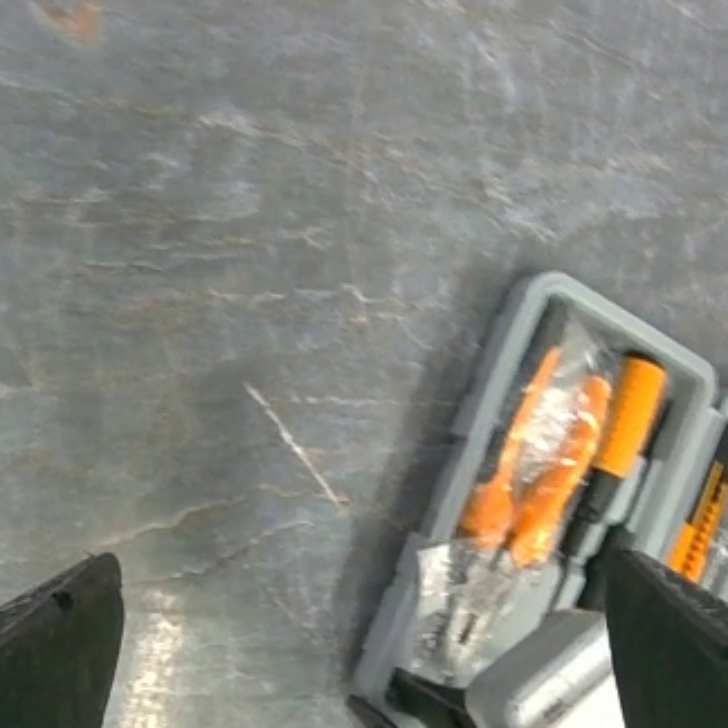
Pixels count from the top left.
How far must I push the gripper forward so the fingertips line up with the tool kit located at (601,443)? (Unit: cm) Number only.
18.0

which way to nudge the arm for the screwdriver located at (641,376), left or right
right

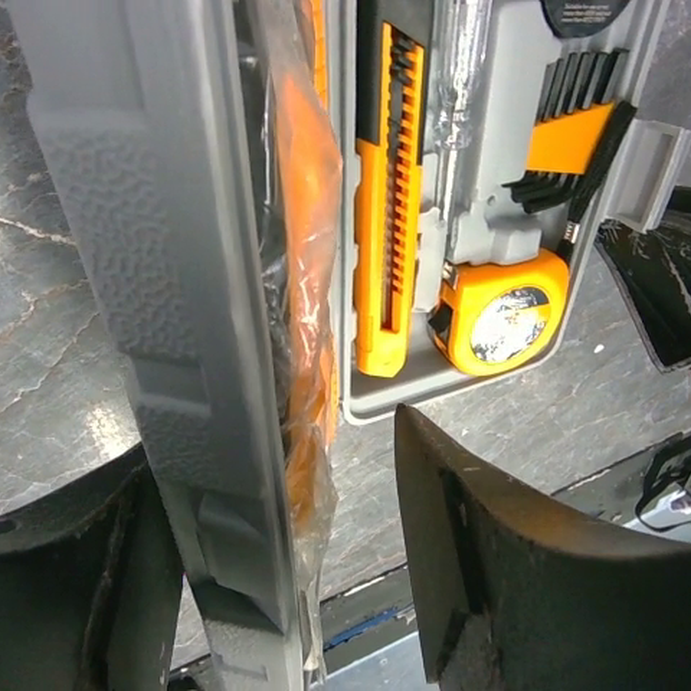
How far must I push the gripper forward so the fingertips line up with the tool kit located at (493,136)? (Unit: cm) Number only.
10.3

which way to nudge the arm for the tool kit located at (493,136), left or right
right

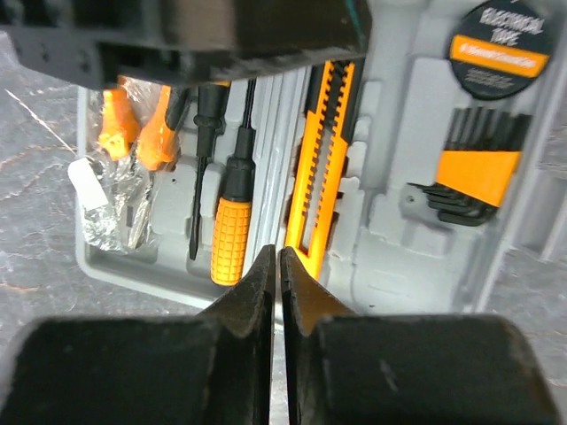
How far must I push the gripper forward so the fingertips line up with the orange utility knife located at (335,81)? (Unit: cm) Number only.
8.2

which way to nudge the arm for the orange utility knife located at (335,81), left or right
right

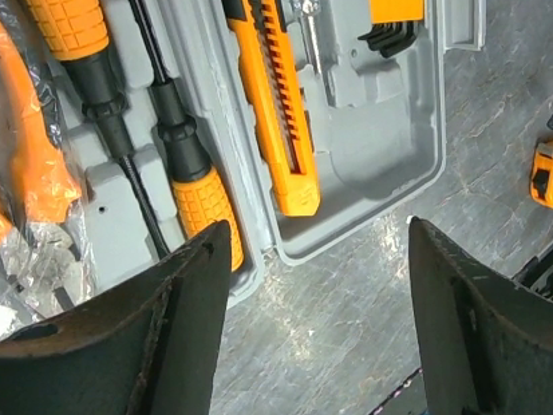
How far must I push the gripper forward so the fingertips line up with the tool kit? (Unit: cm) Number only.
9.5

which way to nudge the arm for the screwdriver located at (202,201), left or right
left

